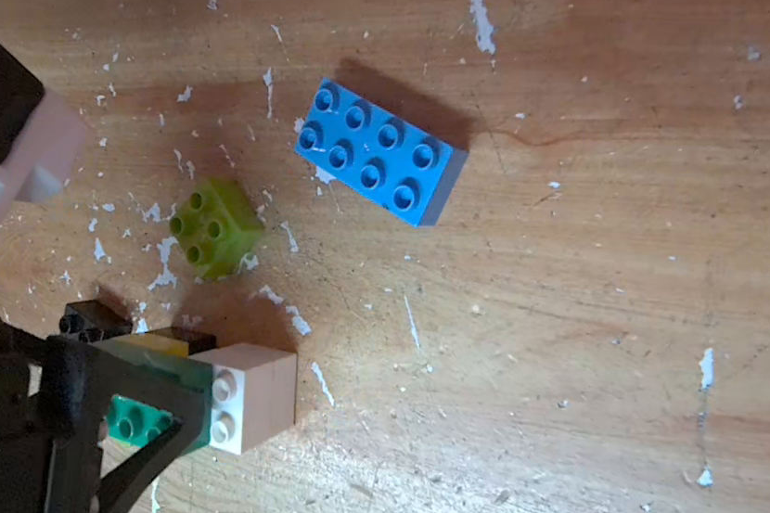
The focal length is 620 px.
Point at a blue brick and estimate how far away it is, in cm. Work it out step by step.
Pixel: (379, 152)
Edge pixels: (305, 118), (450, 195)
Apparent span = √((450 − 305)² + (195 − 118)²) = 164 px
Real span ≈ 6.6 cm
Distance from the camera = focal length × real span ÷ apparent span = 620 × 6.6 ÷ 164 = 25.0 cm
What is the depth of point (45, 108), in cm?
21.4
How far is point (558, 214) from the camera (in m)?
0.228
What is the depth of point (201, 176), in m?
0.313
